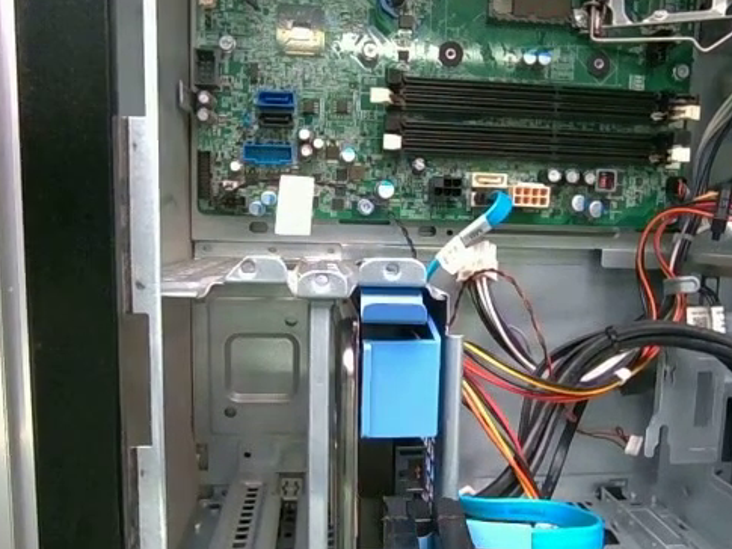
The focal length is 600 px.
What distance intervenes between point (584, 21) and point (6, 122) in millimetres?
287

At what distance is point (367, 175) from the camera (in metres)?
0.292

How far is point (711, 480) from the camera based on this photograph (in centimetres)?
27.7

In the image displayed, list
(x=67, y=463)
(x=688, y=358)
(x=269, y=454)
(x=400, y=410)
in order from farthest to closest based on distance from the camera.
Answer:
(x=269, y=454)
(x=688, y=358)
(x=400, y=410)
(x=67, y=463)

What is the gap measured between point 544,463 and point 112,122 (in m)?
0.279

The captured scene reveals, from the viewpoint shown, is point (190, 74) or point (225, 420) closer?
point (190, 74)

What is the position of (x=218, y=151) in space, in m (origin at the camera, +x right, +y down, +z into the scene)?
(-0.070, -0.058, 0.286)

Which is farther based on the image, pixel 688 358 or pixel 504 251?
pixel 504 251

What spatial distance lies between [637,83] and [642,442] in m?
0.198

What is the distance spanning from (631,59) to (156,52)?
0.250 meters

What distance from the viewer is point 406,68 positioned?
29.1 cm

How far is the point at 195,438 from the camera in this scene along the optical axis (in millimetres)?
310

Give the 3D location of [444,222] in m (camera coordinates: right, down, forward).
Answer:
(0.040, -0.026, 0.304)

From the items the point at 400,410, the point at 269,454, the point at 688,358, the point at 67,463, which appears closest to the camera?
the point at 67,463

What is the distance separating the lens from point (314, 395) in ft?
0.527

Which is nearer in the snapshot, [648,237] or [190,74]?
[190,74]

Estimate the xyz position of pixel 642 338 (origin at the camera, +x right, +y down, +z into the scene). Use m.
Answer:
(0.124, 0.029, 0.261)

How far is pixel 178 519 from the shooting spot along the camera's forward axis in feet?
0.805

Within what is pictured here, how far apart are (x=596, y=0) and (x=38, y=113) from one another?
26.4 centimetres

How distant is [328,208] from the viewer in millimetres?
293

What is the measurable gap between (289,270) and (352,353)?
29 mm

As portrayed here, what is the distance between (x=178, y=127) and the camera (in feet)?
0.866

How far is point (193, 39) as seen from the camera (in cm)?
28.1
